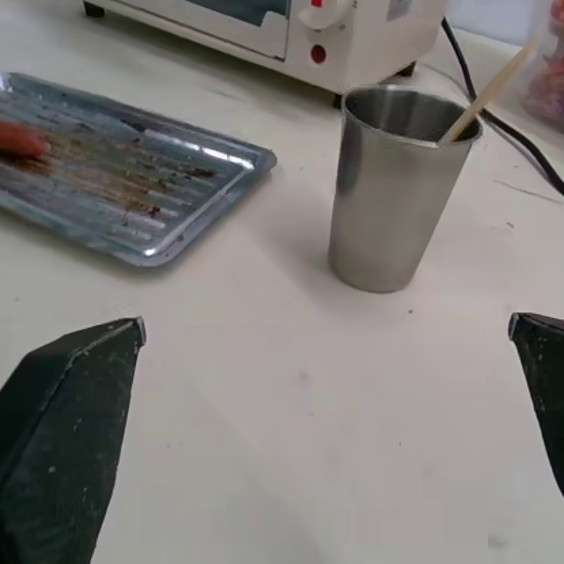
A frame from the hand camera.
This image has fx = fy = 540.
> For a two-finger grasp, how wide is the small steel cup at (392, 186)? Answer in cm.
Edge to edge, the small steel cup at (392, 186) spans 5.2 cm.
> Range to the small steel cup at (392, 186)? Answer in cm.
From the lens, the small steel cup at (392, 186) is about 23.6 cm away.
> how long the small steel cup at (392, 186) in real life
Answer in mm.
Measured end to end, the small steel cup at (392, 186) is approximately 99 mm.
